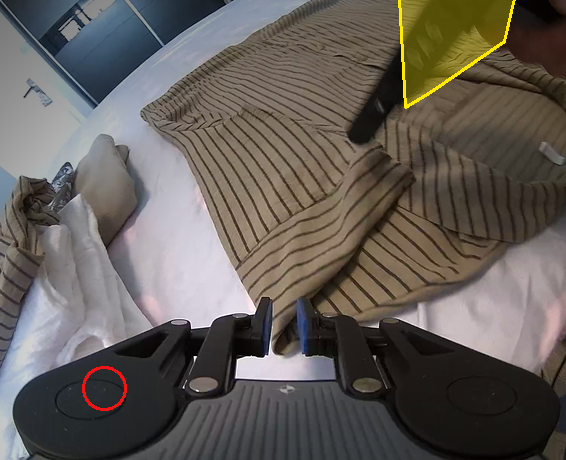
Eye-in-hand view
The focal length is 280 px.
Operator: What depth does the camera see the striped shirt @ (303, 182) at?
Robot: About 24 cm
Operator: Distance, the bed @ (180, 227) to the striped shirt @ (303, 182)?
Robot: About 16 cm
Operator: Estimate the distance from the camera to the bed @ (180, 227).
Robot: About 31 cm
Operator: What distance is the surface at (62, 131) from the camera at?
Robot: About 171 cm
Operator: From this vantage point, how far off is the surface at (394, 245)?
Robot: About 20 cm
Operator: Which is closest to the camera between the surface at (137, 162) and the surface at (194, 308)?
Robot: The surface at (194, 308)
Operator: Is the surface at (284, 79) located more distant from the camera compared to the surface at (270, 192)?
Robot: Yes
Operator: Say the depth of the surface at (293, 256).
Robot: About 22 cm
